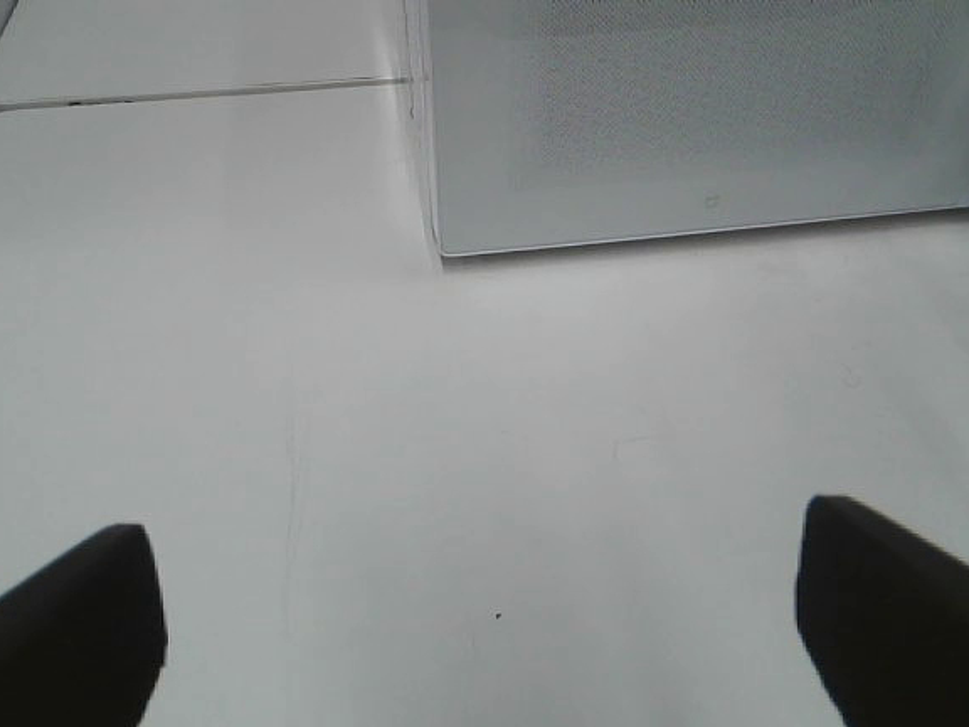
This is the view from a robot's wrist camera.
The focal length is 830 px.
Query: In the image, to point at the microwave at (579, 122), up or down for the end effector?
Result: up
Query: In order to align with the microwave, should the arm translate left or right?
Result: right
Query: What advance is still needed to bring the fingertips level with the microwave? I need it in millimetres. Number only.
Result: 382
